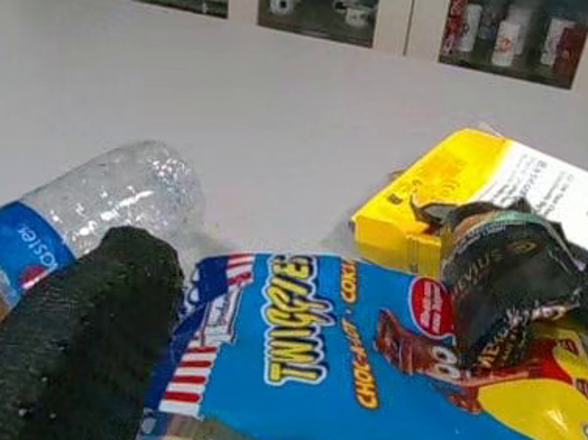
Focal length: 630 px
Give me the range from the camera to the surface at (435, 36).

43.6 inches or so.

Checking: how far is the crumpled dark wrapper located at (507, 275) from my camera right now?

Roughly 7.7 inches from the viewpoint.

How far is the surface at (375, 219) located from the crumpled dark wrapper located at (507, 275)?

4.3 inches

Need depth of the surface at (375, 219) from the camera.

Roughly 11.8 inches.

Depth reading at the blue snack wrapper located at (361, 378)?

6.9 inches.

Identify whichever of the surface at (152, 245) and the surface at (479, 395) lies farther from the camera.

The surface at (479, 395) is further away.

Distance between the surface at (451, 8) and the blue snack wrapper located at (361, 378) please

My estimate is 40.9 inches.

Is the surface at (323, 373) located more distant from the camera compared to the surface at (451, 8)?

No

